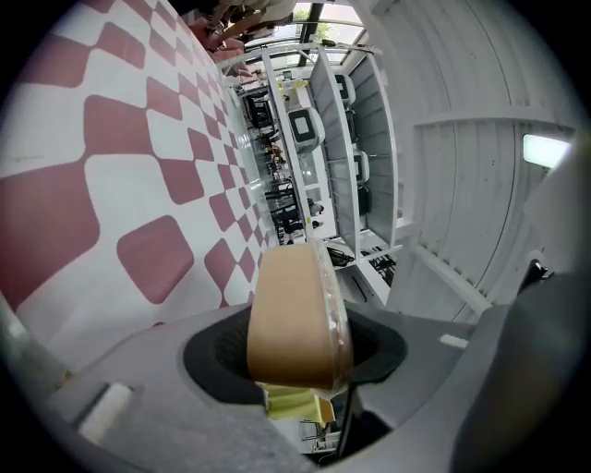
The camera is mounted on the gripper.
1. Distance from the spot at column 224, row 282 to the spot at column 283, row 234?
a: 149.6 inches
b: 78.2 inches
a: 149.6 inches
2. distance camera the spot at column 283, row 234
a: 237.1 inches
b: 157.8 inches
b: 157.8 inches
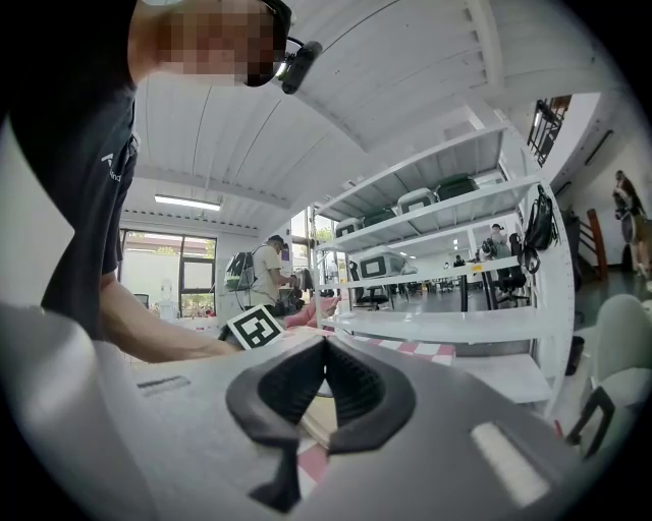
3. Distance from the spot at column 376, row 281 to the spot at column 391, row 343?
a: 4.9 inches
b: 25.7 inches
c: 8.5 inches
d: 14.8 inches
b: 25.7 inches
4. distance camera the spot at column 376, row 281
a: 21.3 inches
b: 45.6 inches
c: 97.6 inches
b: 45.6 inches
